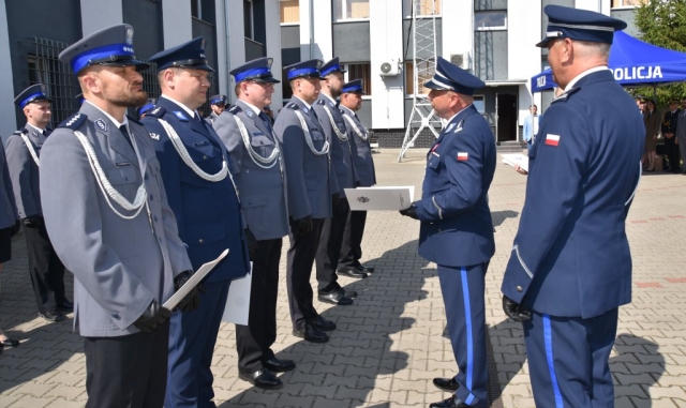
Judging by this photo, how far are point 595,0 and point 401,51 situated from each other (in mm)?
7911

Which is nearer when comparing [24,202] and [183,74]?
[183,74]

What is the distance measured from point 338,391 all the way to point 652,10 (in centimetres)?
1838

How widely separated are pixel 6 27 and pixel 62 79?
1444 millimetres

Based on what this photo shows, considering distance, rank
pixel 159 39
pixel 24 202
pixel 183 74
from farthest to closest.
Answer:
1. pixel 159 39
2. pixel 24 202
3. pixel 183 74

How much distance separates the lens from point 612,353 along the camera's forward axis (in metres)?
4.50

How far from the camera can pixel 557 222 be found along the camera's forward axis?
2463 mm

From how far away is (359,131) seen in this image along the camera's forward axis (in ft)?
23.8

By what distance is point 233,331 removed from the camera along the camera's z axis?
5.29m

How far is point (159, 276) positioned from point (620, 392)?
303 cm

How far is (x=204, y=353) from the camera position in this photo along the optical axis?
11.3ft

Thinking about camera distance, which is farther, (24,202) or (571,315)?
(24,202)

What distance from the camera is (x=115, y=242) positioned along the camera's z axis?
2.43 meters

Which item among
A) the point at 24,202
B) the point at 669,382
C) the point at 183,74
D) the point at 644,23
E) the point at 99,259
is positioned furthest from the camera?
the point at 644,23

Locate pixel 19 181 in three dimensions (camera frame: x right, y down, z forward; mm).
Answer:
(-3143, -219, 5777)

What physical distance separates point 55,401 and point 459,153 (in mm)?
3075

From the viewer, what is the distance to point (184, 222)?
327 centimetres

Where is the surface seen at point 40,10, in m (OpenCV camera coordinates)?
(-4.99, -3.20, 9.80)

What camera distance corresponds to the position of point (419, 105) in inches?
993

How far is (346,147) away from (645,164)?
45.9ft

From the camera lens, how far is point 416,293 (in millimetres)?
6273

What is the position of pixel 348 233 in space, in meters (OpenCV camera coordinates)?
(0.07, 0.36, 7.18)

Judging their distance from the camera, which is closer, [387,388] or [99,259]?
[99,259]
